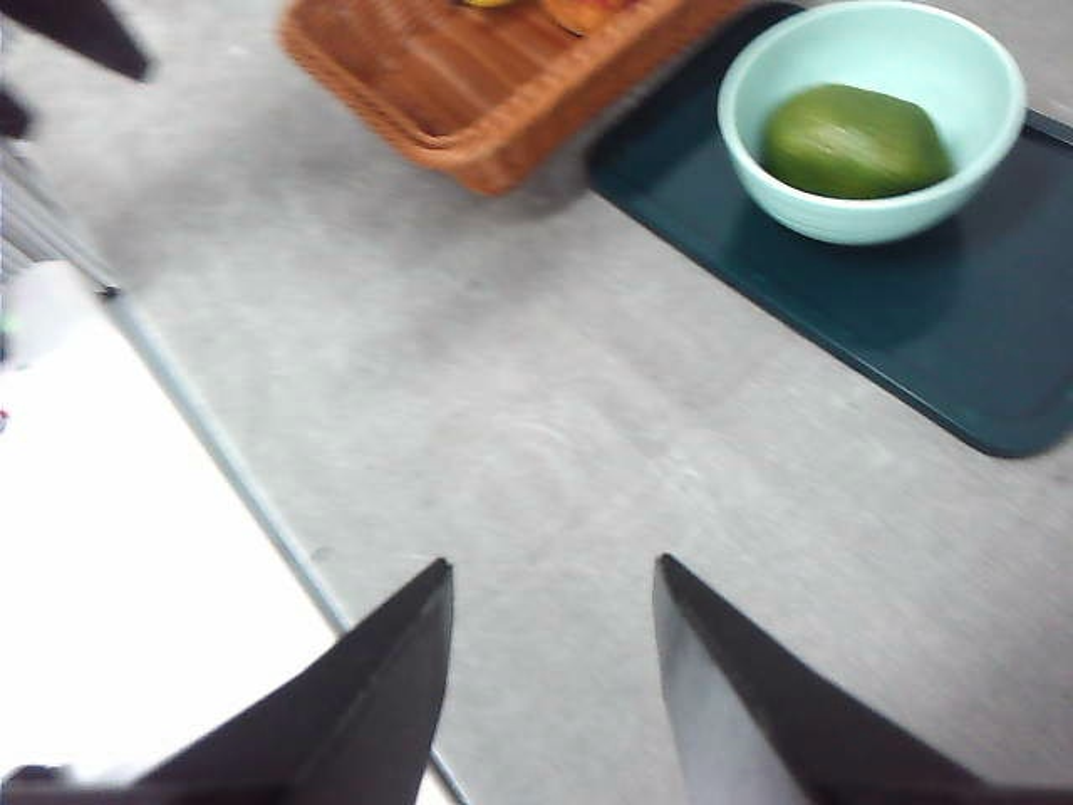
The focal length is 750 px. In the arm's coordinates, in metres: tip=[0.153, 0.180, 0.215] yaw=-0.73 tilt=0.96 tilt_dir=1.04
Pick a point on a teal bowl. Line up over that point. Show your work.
Teal bowl: at (911, 51)
Going straight down, the gripper lands at: (683, 751)
Offset right in the image ≈ 0.136 m
Offset up in the image ≈ 0.286 m
Image right, in the arm's axes = (cos(yaw), sin(yaw)) = (cos(-0.73), sin(-0.73)) = (0.745, -0.667)
Image up, in the arm's axes = (-sin(yaw), cos(yaw)) = (0.667, 0.745)
Move = offset right × image right + offset up × image up = 0.136 × (0.745, -0.667) + 0.286 × (0.667, 0.745) = (0.292, 0.122) m
Goal = tip + move = (0.153, 0.180) + (0.292, 0.122) = (0.445, 0.302) m
Length of the move = √(0.292² + 0.122²) = 0.316 m
Lined up to begin with (within 0.02 m)? 0.316 ≥ 0.02, so no
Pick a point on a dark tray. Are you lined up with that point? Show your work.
Dark tray: at (956, 314)
Going straight down, the gripper lands at: (683, 751)
Offset right in the image ≈ 0.134 m
Offset up in the image ≈ 0.171 m
Image right, in the arm's axes = (cos(yaw), sin(yaw)) = (cos(-0.73), sin(-0.73)) = (0.745, -0.667)
Image up, in the arm's axes = (-sin(yaw), cos(yaw)) = (0.667, 0.745)
Move = offset right × image right + offset up × image up = 0.134 × (0.745, -0.667) + 0.171 × (0.667, 0.745) = (0.214, 0.038) m
Goal = tip + move = (0.153, 0.180) + (0.214, 0.038) = (0.367, 0.218) m
Length of the move = √(0.214² + 0.038²) = 0.217 m
Lined up (within 0.02 m)? 0.217 ≥ 0.02, so no
